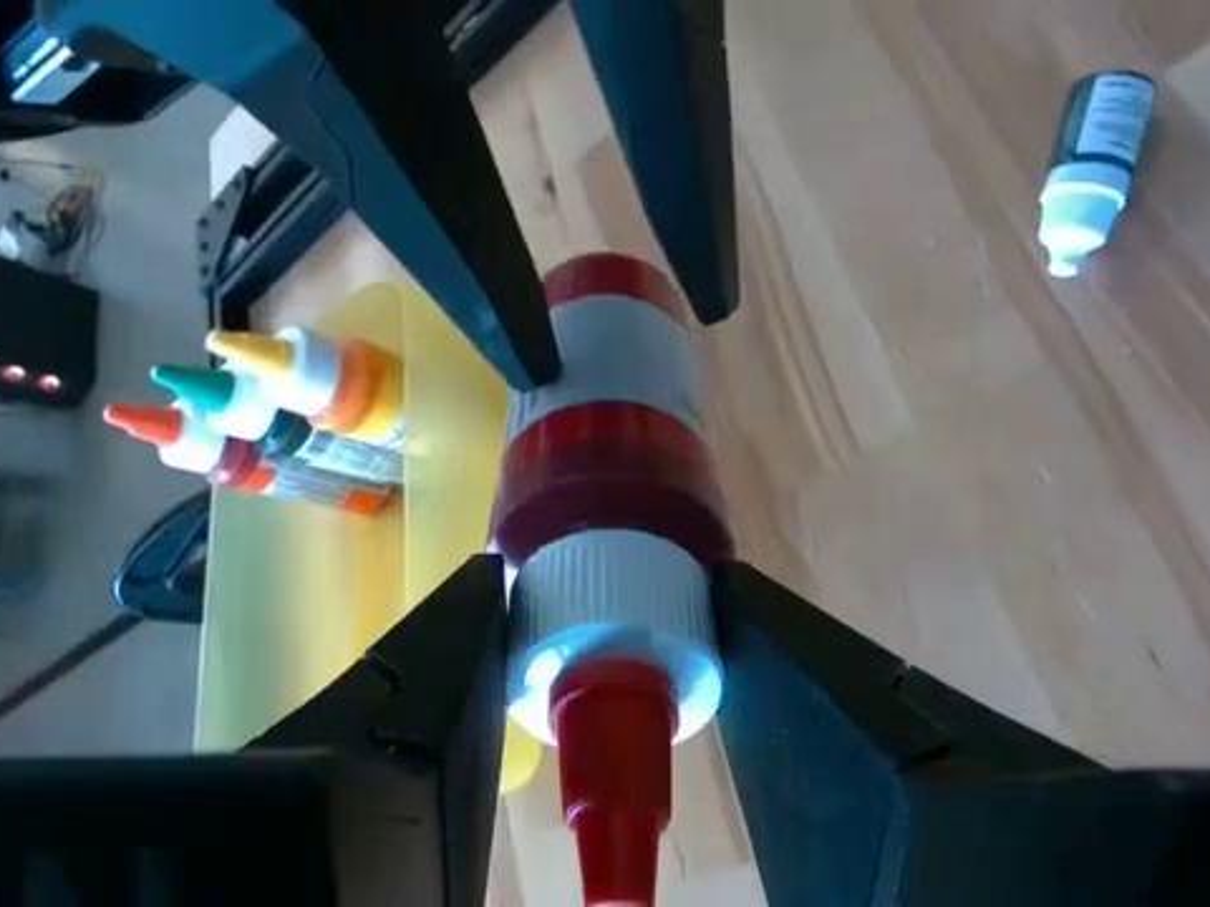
The white label at (1120, 91) has a depth from the camera of 19.5 cm.
The width of the white label at (1120, 91) is 1.4 cm.
The white label at (1120, 91) and the yellow tray at (321, 575) are 33.0 cm apart.
The longest measurement of the white label at (1120, 91) is around 2.0 cm.
Along the camera's viewing axis, the yellow tray is 37.0 cm out.
